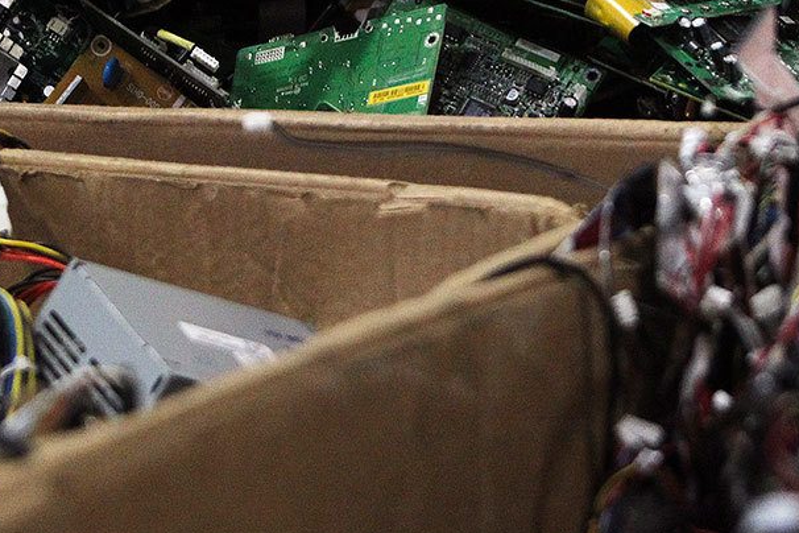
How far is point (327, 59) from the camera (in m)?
2.180
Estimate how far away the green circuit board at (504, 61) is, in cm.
217.2
